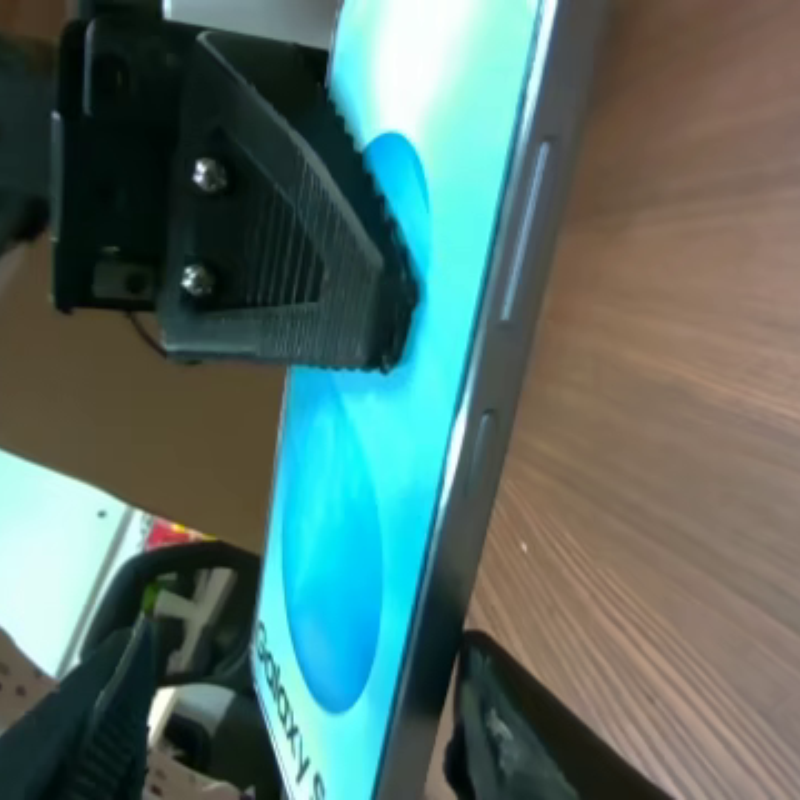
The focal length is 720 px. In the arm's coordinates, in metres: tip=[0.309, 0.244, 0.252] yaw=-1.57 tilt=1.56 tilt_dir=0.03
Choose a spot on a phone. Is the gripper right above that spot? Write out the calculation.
Phone: pixel (363, 554)
Going straight down, the gripper lands at: (419, 706)
Gap right in the picture ~ 0.003 m
Gap up in the picture ~ 0.023 m
Picture right, in the arm's axes = (cos(yaw), sin(yaw)) = (cos(-1.57), sin(-1.57)) = (0.001, -1.000)
Picture up, in the arm's axes = (-sin(yaw), cos(yaw)) = (1.000, 0.001)
Move = gap right * picture right + gap up * picture up = 0.003 * (0.001, -1.000) + 0.023 * (1.000, 0.001) = (0.023, -0.003) m
New position = tip + move = (0.309, 0.244) + (0.023, -0.003) = (0.332, 0.241) m
Distance to move = sqrt(0.023**2 + (-0.003)**2) = 0.023 m
Lined up (within 0.02 m)? 0.023 >= 0.02, so no
